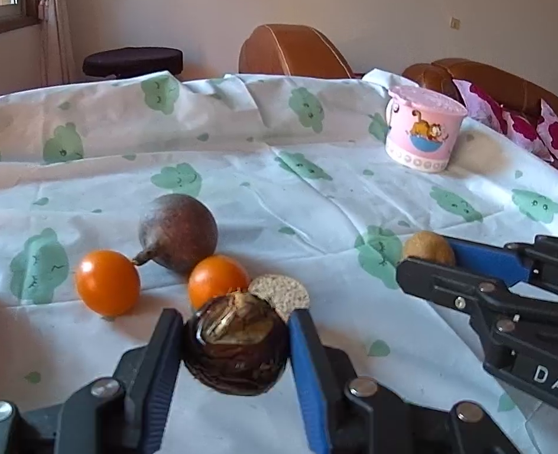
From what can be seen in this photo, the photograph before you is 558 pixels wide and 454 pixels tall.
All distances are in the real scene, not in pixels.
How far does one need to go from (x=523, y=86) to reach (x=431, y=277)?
318.9 cm

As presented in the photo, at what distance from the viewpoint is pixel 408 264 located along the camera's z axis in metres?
0.158

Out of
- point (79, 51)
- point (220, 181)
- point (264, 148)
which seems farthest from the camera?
point (79, 51)

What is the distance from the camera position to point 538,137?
210.9 centimetres

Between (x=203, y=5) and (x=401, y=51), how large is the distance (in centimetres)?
144.9

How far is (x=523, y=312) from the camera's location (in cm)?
10.7

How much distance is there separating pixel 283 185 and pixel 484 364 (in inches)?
9.25

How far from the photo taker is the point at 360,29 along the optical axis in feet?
7.338

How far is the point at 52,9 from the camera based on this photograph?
1.545 meters

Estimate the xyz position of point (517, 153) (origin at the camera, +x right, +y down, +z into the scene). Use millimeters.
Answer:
(319, -95, 396)

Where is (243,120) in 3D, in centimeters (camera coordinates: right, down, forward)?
(-3.8, -11.7, 38.5)

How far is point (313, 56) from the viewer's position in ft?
4.180

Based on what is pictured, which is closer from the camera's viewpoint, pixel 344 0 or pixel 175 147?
pixel 175 147

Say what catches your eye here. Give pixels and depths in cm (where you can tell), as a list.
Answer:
- stem (144, 256): 18.5 cm
- dark brown water chestnut (236, 353)

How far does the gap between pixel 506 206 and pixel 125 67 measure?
75.20 inches

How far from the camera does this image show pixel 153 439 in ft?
0.220

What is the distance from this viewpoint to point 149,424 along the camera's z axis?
66mm

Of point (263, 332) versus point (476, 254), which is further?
point (476, 254)
